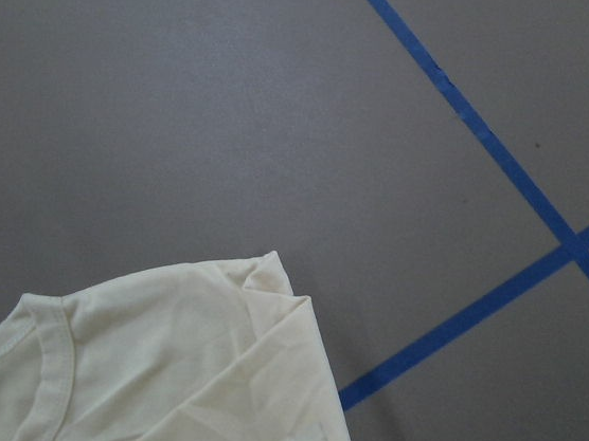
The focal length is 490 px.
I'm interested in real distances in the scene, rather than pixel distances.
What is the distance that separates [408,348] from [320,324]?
0.156ft

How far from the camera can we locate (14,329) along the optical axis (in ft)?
0.855

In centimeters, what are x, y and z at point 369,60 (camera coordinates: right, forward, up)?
(4.6, 30.5, 9.9)

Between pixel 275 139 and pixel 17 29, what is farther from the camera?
pixel 17 29

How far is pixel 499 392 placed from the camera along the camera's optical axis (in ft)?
0.825

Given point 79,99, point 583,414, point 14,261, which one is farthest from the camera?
point 79,99

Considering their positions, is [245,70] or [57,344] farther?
[245,70]

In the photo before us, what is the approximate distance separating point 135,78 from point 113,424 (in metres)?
0.202

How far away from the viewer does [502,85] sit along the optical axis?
0.298 m

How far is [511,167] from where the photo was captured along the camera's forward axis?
28.4 cm

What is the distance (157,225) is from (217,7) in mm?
149

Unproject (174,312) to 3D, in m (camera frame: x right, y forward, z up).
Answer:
(-0.064, 0.258, -0.049)

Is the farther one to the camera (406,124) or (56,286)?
(406,124)

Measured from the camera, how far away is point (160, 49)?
1.018ft

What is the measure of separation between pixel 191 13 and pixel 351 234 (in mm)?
178

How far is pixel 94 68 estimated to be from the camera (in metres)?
0.307

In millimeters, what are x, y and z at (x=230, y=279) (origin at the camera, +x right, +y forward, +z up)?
(-34, 260, -32)

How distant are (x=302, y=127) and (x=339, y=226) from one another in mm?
65

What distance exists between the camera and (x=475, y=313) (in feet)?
0.860

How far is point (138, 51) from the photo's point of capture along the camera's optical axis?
31.0cm

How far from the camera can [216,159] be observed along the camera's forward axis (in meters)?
0.289

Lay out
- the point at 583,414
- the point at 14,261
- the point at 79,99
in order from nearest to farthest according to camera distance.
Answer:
the point at 583,414 < the point at 14,261 < the point at 79,99

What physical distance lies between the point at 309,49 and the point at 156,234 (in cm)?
14.8
